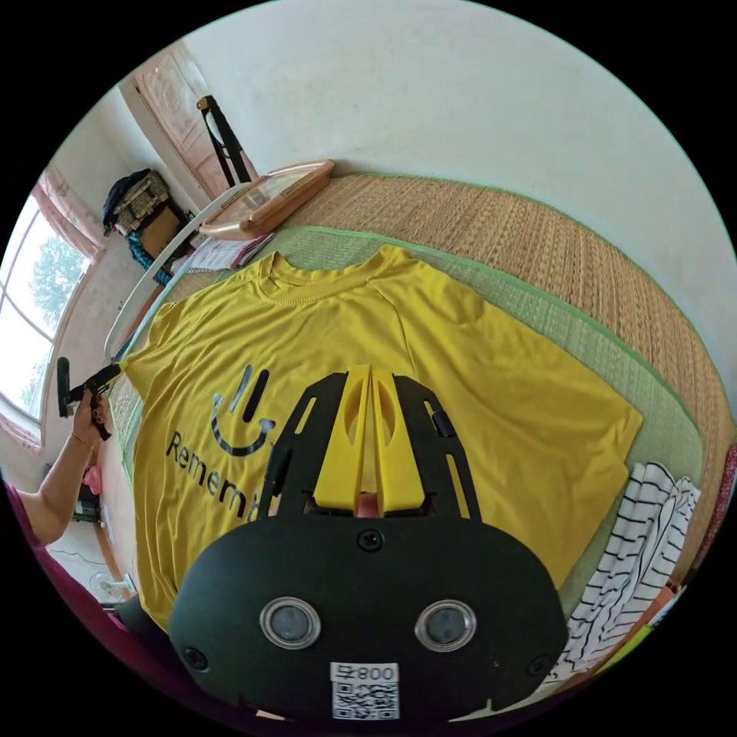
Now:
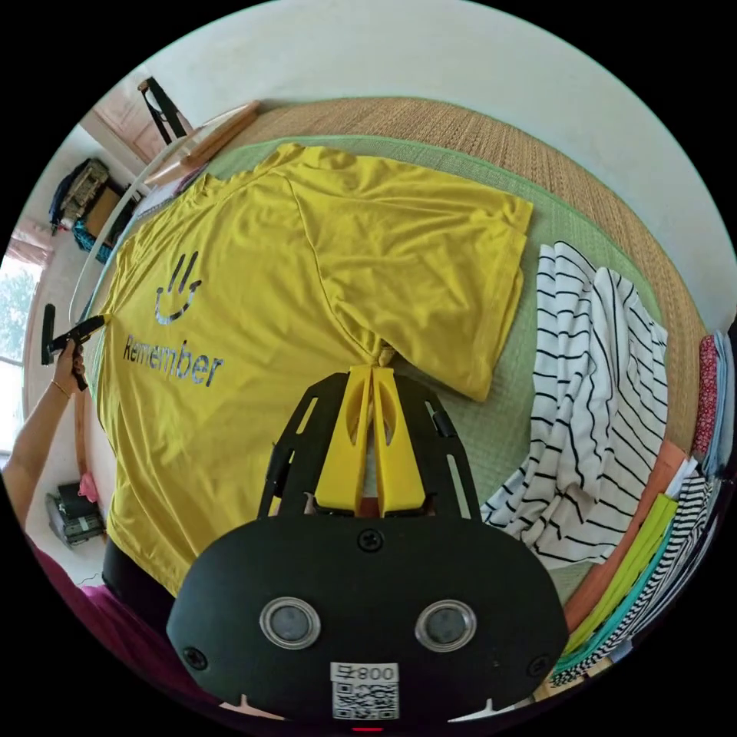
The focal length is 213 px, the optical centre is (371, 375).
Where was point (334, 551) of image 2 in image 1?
on the gripper
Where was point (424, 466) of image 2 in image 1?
on the gripper
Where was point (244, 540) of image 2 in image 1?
on the gripper
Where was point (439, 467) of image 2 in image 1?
on the gripper
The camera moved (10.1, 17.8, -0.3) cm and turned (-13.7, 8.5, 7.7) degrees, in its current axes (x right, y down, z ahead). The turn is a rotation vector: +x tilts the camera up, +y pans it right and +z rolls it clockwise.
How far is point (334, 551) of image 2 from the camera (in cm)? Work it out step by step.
Match in image 1: it moves with the camera, so can't triangulate
Depth ≈ 4.2 cm
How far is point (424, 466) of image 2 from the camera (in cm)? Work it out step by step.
Match in image 1: it moves with the camera, so can't triangulate
Depth ≈ 6.8 cm
